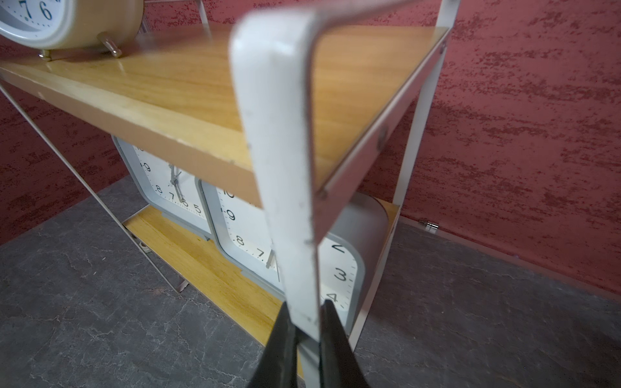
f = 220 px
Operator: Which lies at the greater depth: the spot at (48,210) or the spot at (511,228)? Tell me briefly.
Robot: The spot at (48,210) is further.
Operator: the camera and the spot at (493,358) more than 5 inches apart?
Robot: Yes
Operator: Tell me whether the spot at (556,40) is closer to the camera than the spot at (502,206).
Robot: Yes
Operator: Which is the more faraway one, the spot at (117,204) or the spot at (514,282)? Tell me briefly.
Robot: The spot at (117,204), by depth.
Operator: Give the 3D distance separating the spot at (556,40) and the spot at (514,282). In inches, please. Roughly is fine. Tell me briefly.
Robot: I'd say 13 inches.
